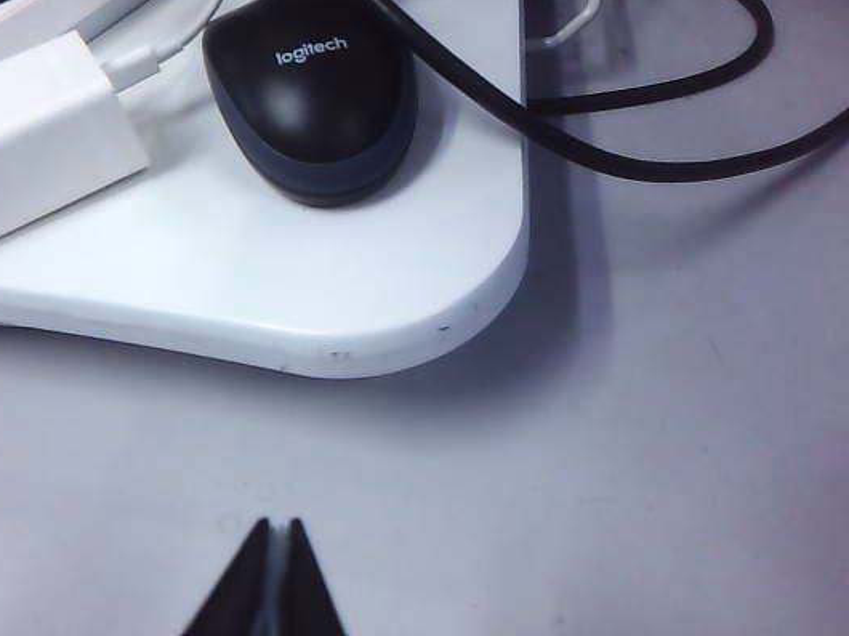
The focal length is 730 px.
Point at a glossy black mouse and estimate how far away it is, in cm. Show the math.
Pixel: (313, 82)
Opposite edges: (236, 138), (400, 45)
Size in pixels = sqrt((400 - 236)^2 + (138 - 45)^2) = 189 px
Real size: about 5.4 cm
Depth = focal length * real size / size in pixels = 730 * 5.4 / 189 = 20.9 cm
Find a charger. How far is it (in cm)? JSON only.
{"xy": [10, 143], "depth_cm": 20.0}
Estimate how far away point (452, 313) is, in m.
0.176
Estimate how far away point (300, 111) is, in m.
0.194
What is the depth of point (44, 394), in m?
0.242
